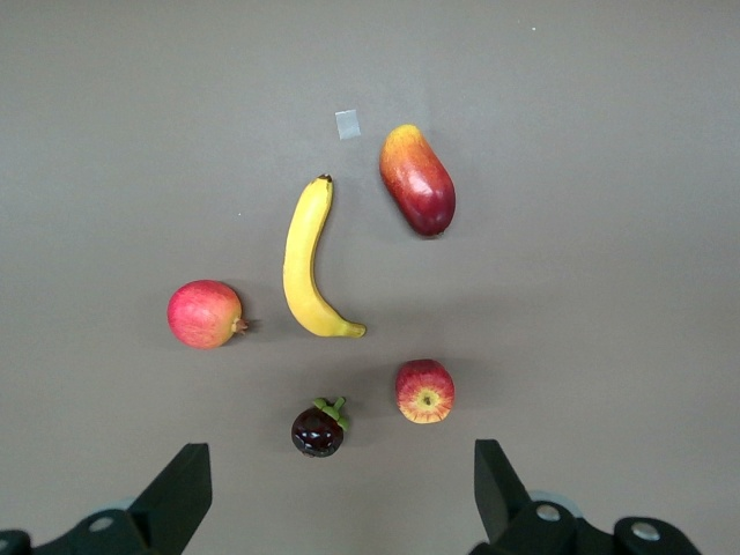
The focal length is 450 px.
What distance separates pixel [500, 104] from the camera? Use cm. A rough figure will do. Pixel [500, 104] has a depth from the camera of 50 cm.
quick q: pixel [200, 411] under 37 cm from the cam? no
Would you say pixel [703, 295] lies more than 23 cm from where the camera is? yes
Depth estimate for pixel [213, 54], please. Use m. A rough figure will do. Pixel [213, 54] has a depth from the camera of 0.49 m.
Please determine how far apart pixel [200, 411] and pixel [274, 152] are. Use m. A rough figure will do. Going straight from pixel [200, 411] to pixel [274, 152] covers 0.33 m.
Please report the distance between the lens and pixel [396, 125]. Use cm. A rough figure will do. From the lens, pixel [396, 125] is about 50 cm away.
